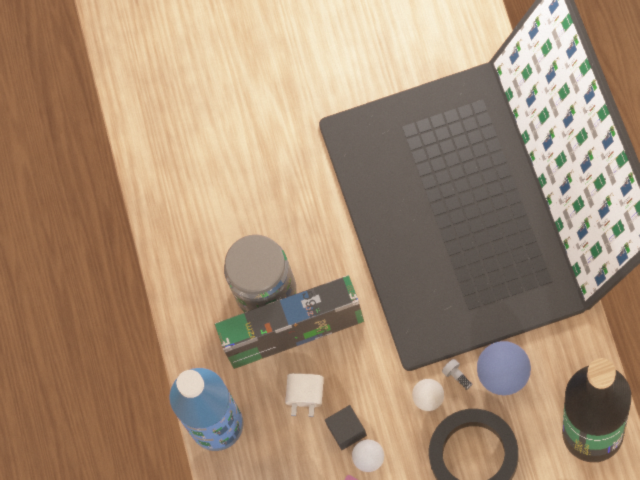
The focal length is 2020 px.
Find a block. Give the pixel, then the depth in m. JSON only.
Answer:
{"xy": [345, 427], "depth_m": 2.484}

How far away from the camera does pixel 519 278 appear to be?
100.31 inches

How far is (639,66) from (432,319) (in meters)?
0.928

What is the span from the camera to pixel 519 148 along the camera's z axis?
2602mm

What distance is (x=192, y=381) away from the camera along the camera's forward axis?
7.663 ft

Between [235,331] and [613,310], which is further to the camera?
[613,310]

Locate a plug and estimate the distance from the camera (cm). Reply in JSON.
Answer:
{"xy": [304, 392], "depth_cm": 251.5}

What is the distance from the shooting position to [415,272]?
2.564m

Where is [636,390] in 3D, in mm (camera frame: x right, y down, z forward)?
(491, 233, 3131)

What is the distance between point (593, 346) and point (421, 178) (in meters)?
0.309

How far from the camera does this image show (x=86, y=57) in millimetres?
3398

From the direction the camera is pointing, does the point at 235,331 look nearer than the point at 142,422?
Yes

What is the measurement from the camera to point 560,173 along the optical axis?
2.525m

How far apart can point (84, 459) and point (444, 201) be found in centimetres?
88.8

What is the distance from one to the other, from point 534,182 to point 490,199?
0.199ft

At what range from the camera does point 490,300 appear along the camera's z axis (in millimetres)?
2542

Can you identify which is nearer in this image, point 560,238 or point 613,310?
point 560,238

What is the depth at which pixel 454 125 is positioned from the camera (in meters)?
2.619

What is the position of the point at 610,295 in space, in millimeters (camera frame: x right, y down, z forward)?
(458, 87, 3182)
